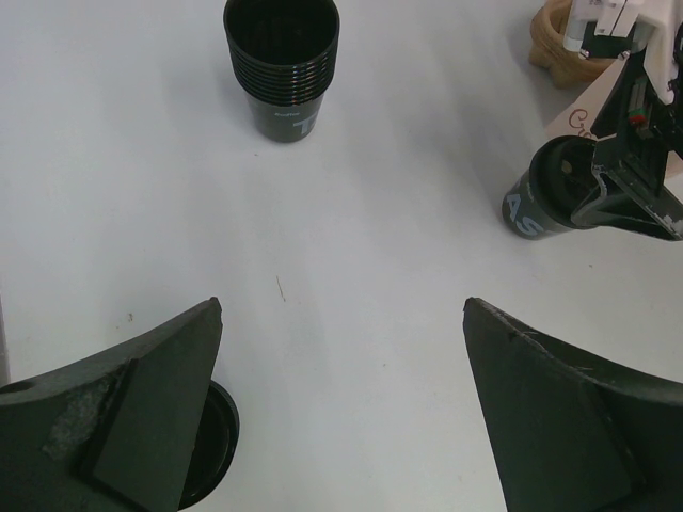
Which direction, left or right, would you tug the brown paper bag at (574, 122) to get it nearer the middle of the image?
left
Suppose you stand behind the camera facing the same way. Which shoulder, left or right, is the brown paper bag at (574, 122) farther from?
left
